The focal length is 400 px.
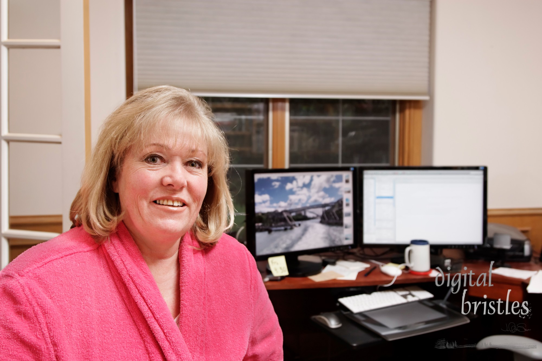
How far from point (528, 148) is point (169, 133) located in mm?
2444

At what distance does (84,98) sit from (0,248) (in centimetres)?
67

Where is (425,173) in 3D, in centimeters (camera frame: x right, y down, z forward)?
(77, -3, 199)

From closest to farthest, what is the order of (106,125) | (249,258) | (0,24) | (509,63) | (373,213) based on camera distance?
1. (106,125)
2. (249,258)
3. (0,24)
4. (373,213)
5. (509,63)

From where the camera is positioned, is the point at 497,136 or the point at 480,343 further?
the point at 497,136

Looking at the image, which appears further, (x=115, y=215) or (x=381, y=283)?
(x=381, y=283)

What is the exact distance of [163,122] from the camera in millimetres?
960

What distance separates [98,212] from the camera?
3.19 feet

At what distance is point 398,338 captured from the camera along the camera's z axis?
55.4 inches

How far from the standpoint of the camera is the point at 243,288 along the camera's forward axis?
3.77 ft

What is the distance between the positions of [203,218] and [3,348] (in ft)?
1.92

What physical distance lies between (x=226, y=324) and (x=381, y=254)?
1.31 m

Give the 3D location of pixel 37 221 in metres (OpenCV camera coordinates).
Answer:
(-0.96, 0.17, 1.63)

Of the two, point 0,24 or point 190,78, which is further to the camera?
point 190,78

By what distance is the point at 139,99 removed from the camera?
0.99 metres

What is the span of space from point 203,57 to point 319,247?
1.24m

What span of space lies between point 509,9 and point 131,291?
2.70 m

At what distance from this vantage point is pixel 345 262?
2.00 m

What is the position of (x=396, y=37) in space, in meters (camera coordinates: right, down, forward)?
(0.77, -0.88, 2.43)

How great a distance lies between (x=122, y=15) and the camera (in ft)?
7.23

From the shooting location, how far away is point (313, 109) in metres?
2.55

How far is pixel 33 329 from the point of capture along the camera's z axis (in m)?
0.77

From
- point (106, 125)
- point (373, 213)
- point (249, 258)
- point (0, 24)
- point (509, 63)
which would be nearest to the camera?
point (106, 125)
